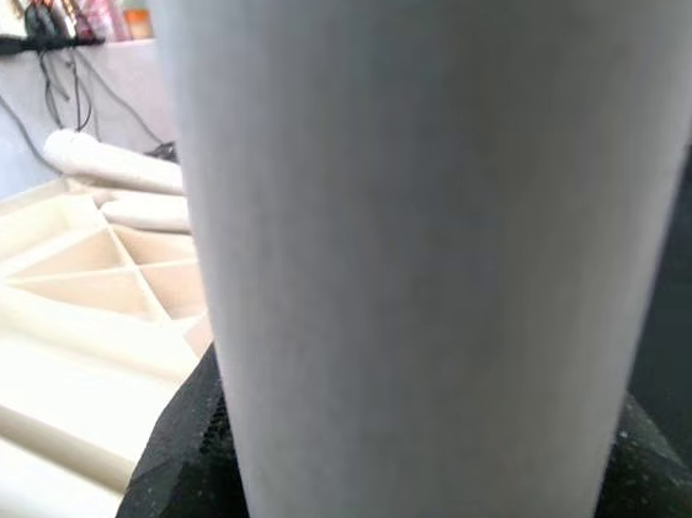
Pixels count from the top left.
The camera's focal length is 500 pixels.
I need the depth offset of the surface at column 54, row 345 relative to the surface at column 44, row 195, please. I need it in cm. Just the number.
-18.1

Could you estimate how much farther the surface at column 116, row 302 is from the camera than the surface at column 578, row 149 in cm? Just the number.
24.7

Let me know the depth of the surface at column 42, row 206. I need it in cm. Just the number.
43.3

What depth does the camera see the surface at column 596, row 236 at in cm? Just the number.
4.5

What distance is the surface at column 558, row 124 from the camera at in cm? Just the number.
3.9

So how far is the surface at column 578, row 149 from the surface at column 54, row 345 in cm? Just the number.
29.3

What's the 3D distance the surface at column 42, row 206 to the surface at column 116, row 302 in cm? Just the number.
21.0

